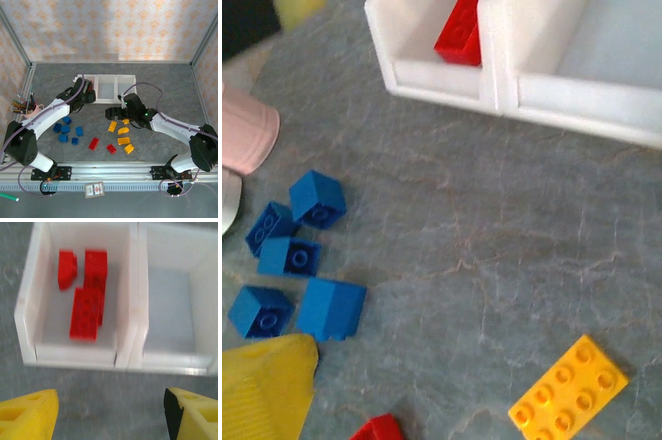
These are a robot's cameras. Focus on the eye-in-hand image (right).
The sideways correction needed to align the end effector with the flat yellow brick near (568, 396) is 38 millimetres right.
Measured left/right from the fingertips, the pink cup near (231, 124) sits 286 millimetres left.
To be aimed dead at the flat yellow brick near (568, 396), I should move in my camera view down.
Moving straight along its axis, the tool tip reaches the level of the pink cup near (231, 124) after 320 millimetres.
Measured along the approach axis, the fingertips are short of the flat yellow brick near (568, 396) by 60 millimetres.
